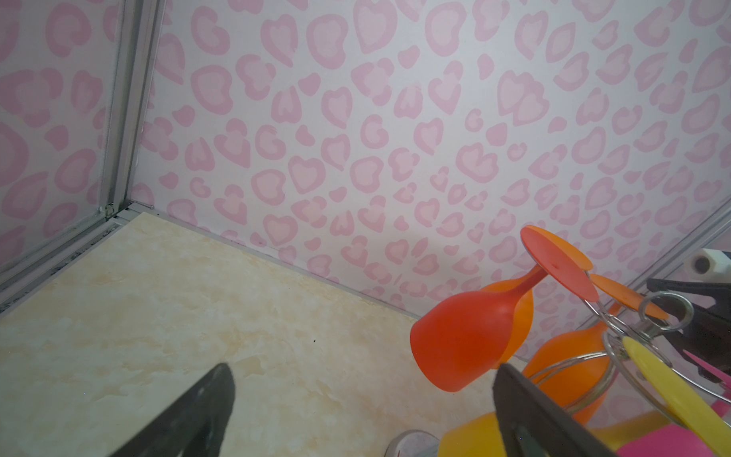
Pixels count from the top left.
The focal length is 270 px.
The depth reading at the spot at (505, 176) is 0.578 metres.
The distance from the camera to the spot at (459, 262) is 0.665 metres.
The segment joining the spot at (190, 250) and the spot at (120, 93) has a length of 0.251 metres.
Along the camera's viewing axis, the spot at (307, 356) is 0.436 metres out.
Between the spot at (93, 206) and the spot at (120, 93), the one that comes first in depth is the spot at (120, 93).
